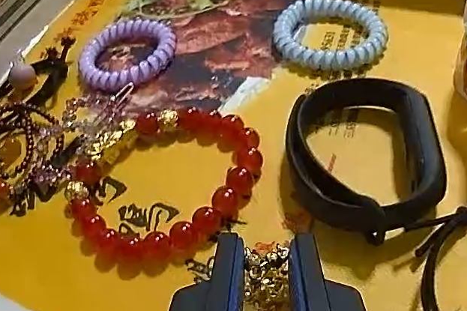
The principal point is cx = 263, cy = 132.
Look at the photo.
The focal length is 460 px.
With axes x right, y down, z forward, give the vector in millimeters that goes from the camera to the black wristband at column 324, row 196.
20, 20, 145

